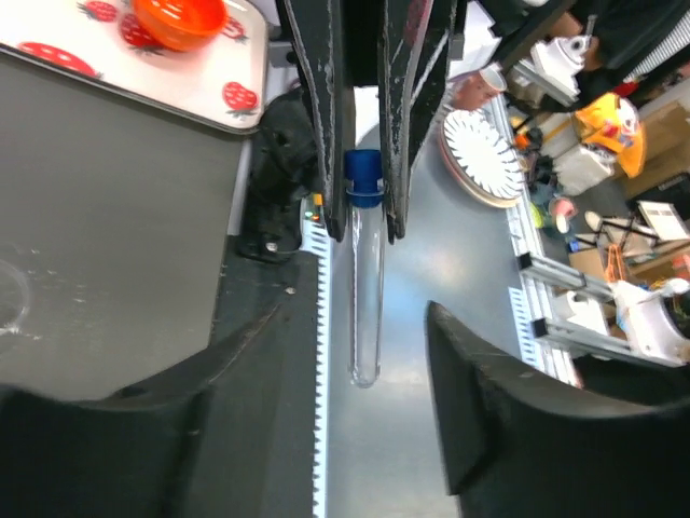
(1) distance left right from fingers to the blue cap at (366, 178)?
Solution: right: 0.3 cm
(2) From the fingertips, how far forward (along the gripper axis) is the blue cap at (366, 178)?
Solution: about 1.6 cm
